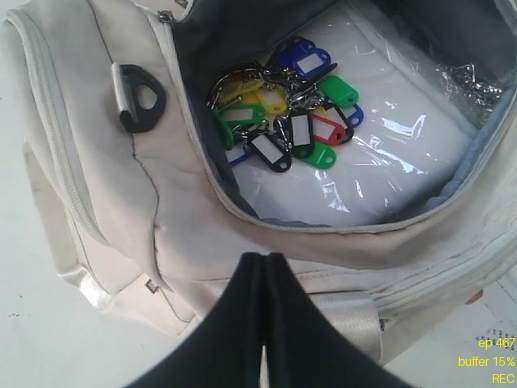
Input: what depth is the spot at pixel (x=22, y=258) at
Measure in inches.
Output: Close to 14.8 inches.
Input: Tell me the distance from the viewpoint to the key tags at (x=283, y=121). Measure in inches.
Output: Depth: 15.4 inches.
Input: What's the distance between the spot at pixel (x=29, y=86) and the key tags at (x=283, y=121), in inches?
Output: Roughly 9.6 inches.
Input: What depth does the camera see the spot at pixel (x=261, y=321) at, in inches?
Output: It's 3.6 inches away.
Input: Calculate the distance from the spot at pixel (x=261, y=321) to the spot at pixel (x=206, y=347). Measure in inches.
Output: My estimate is 0.9 inches.
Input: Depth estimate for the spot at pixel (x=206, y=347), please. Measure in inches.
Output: 2.8 inches.
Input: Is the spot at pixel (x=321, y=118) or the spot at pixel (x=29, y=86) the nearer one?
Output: The spot at pixel (x=29, y=86) is nearer.
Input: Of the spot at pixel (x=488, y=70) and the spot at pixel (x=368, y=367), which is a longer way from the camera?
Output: The spot at pixel (x=488, y=70), by depth.
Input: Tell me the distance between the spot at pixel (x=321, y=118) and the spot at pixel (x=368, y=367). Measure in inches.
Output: I get 13.3 inches.
